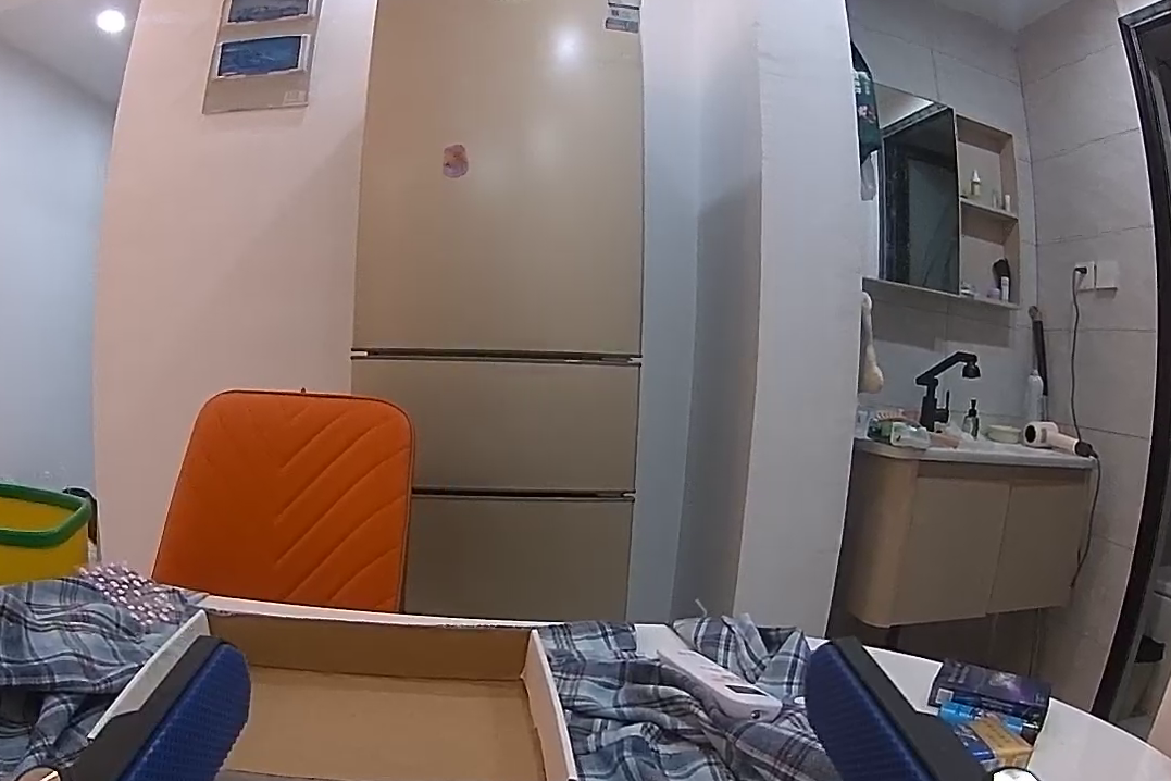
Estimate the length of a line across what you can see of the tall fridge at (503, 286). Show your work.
Actual size: about 50.0 cm
Endpoints: (357, 280), (641, 293)
Size in the image = sqrt((641 - 357)^2 + (293 - 280)^2) = 284 px
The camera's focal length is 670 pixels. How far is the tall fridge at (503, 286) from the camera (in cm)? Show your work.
Distance from the camera = focal length * actual size / size in the image = 670 * 50.0 / 284 = 118.0 cm
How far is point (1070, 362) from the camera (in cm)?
151.6
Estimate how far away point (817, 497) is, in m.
1.282
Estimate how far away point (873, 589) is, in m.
1.343
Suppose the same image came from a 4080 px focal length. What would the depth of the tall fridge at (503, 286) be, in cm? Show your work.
Distance from the camera = focal length * actual size / size in the image = 4080 * 50.0 / 284 = 718.3 cm
